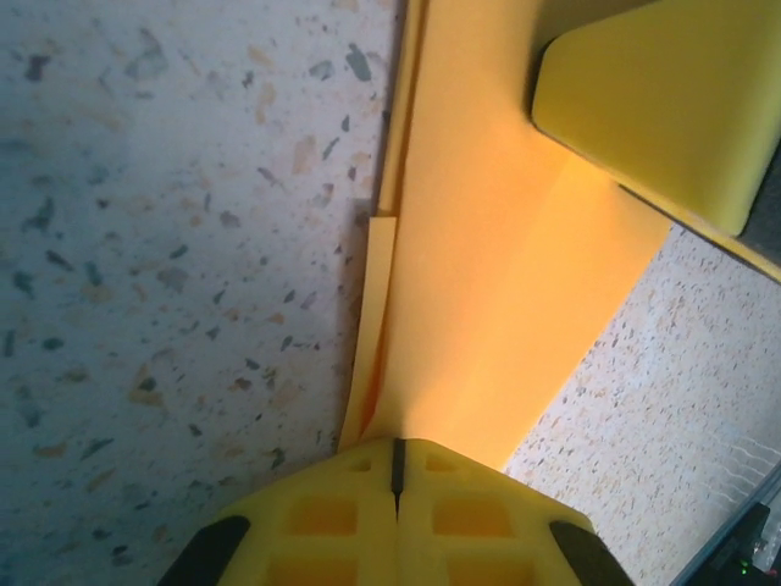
(1) how far is the orange paper sheet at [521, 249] away from the gripper tips
a) 0.05 meters
b) 0.11 meters
c) 0.52 meters
d) 0.24 meters
Solution: a
